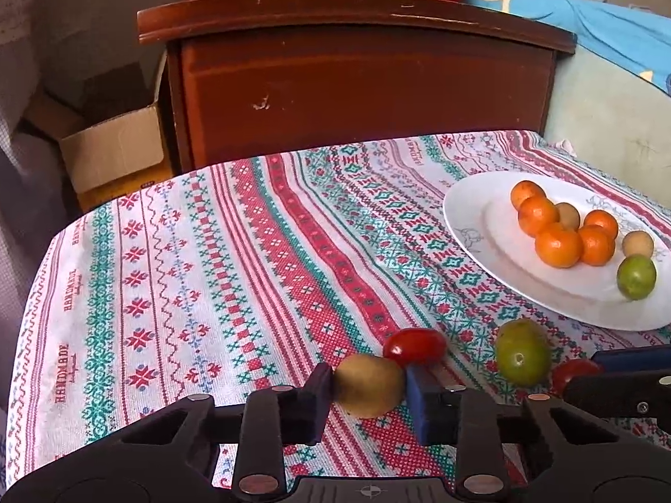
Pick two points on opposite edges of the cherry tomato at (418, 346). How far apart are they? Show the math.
Real span ≈ 3.0 cm
Edges: (382, 349), (447, 344)
Span in pixels = sqrt((447 - 382)^2 + (349 - 344)^2) = 65 px
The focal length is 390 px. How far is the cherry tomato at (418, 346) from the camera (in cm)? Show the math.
Distance = focal length * real span / span in pixels = 390 * 3.0 / 65 = 18.0 cm
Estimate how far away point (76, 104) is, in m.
0.471
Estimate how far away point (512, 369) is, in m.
0.163
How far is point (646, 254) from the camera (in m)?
0.243
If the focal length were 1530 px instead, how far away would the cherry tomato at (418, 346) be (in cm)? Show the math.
Distance = focal length * real span / span in pixels = 1530 * 3.0 / 65 = 70.6 cm
